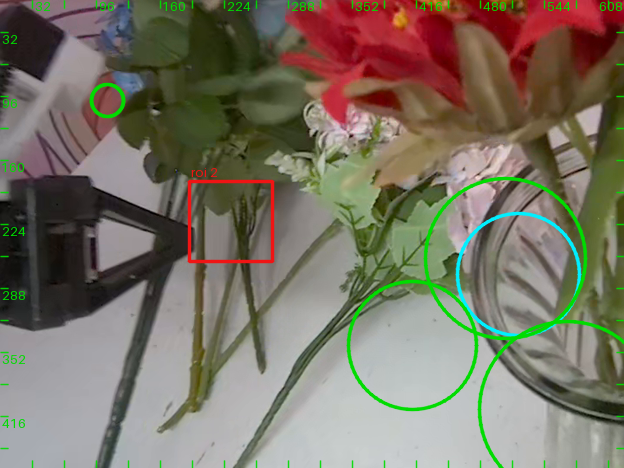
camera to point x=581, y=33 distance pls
3.7in
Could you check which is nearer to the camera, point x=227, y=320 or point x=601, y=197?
Point x=601, y=197
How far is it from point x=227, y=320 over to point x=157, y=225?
6.3in
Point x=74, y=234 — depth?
12.9in
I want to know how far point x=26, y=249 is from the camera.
12.4in
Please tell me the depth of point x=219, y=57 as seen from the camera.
15.0in
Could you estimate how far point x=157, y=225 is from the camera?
14.9in
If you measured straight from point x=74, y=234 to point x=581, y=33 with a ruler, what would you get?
11.1in
